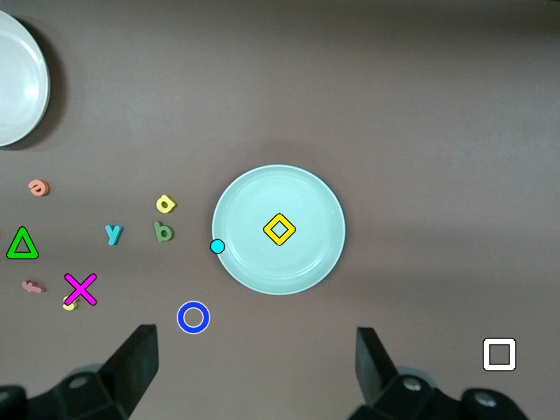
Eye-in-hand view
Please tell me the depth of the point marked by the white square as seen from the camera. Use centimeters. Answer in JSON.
{"estimate_cm": 54.6}

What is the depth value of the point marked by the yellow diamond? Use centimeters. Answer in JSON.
{"estimate_cm": 52.6}

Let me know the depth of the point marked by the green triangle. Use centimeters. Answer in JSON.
{"estimate_cm": 55.5}

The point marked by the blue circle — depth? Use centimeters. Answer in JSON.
{"estimate_cm": 56.1}

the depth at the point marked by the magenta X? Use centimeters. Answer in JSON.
{"estimate_cm": 56.3}

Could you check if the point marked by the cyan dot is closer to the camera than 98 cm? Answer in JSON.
{"estimate": true}

